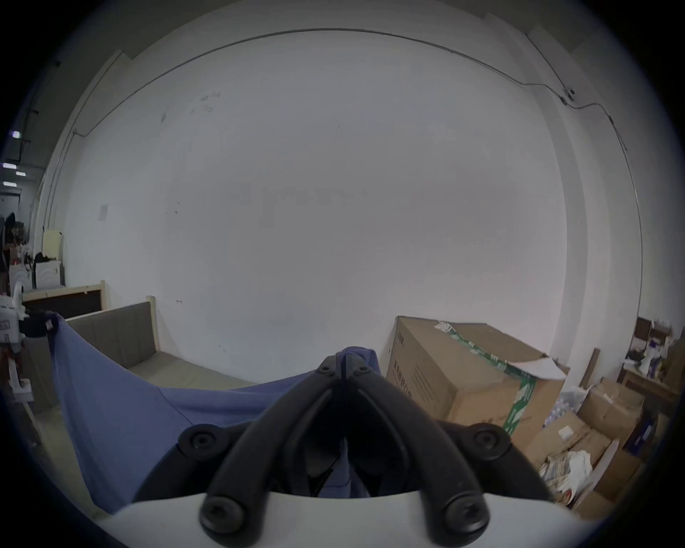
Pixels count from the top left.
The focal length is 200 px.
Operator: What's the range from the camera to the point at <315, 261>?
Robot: 94.4 cm
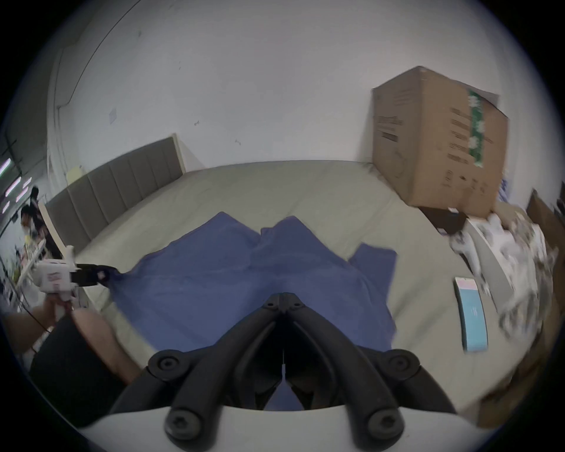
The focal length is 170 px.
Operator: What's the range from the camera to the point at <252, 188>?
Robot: 68.7 cm
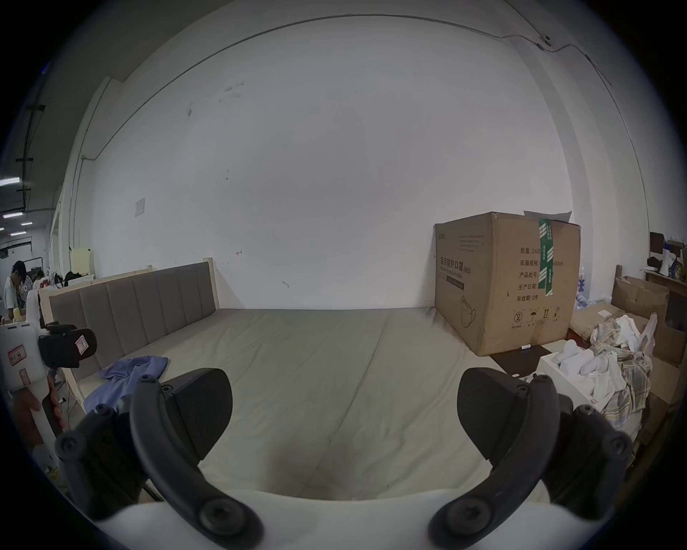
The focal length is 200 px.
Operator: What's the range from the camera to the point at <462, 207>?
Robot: 105.8 cm
